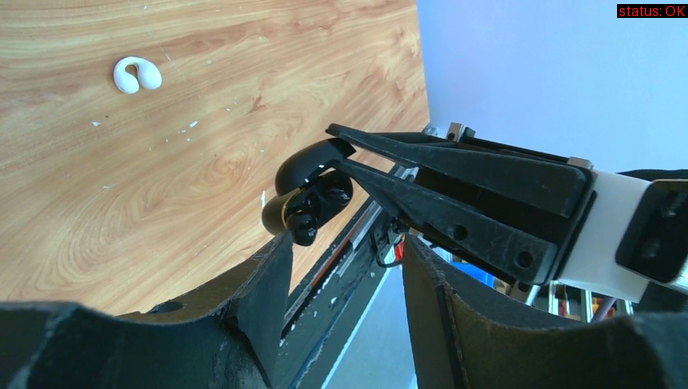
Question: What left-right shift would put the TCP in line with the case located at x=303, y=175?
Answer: left: 0.021m

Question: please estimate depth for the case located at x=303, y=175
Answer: 0.168m

